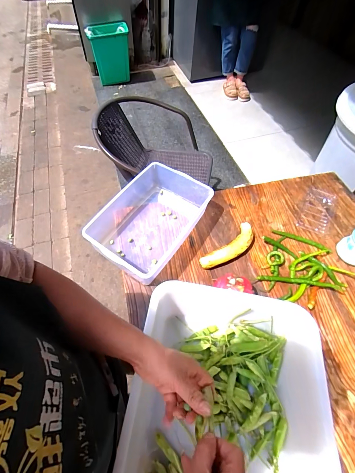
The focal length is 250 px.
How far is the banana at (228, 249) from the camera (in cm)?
68.0
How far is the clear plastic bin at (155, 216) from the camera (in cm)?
69.7
